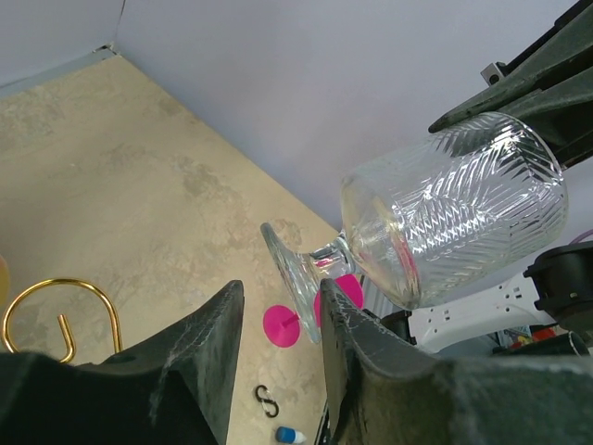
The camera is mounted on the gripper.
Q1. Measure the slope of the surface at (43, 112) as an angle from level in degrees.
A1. 0

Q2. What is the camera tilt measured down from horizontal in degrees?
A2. 42

